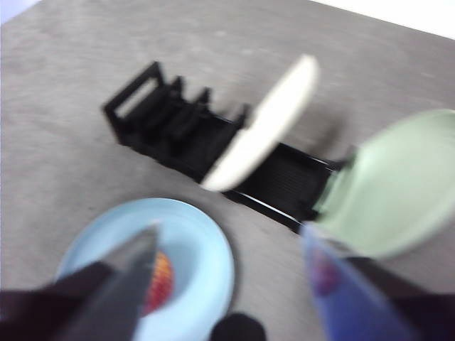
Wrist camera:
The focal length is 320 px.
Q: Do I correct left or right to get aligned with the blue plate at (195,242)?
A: Looks like left.
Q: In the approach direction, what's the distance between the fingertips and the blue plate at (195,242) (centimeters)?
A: About 23.0 centimeters, forward only.
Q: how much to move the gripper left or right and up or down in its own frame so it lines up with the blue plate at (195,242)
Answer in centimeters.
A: Move 4.7 centimeters left and 16.1 centimeters down.
